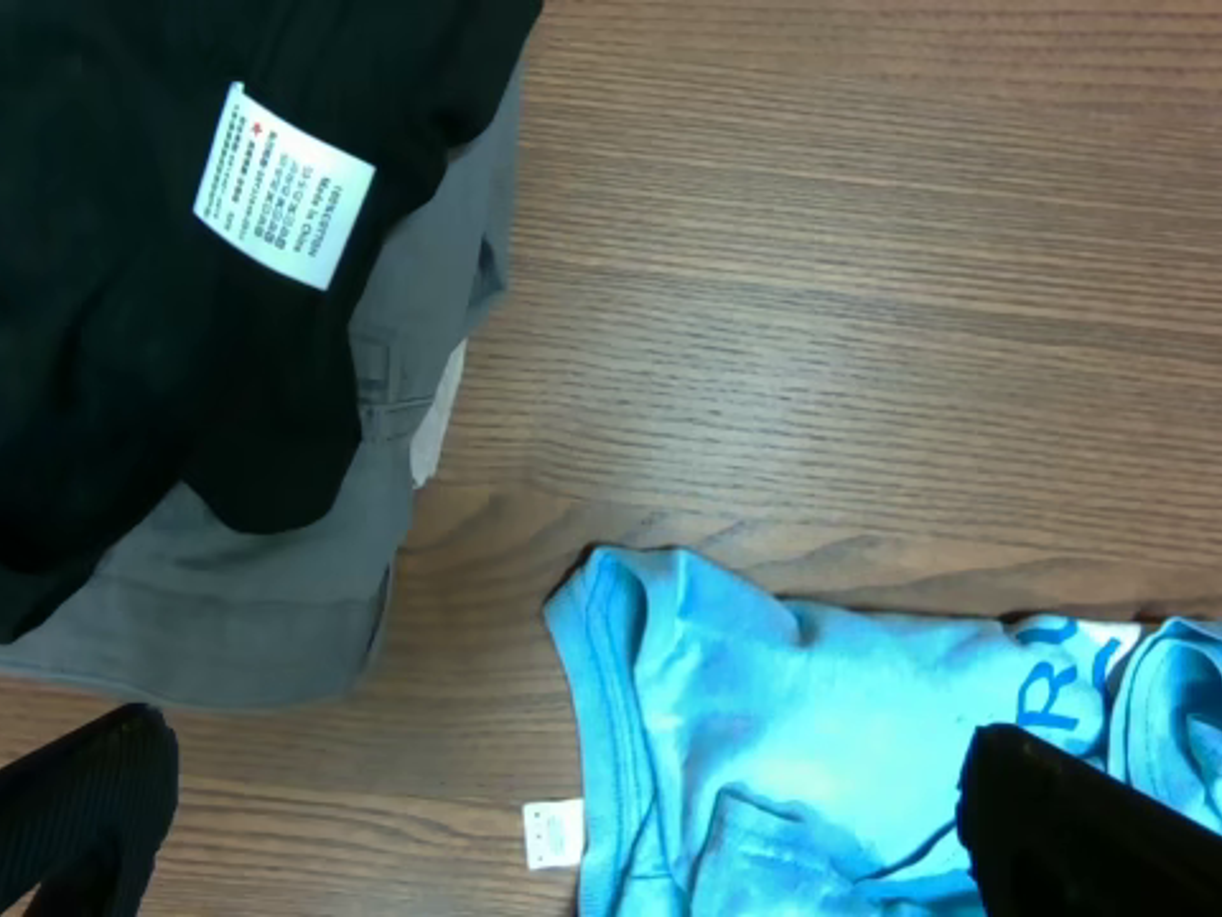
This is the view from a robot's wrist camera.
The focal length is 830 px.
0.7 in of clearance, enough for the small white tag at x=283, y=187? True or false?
False
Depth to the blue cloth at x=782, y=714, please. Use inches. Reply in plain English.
The depth of the blue cloth at x=782, y=714 is 12.6 in.
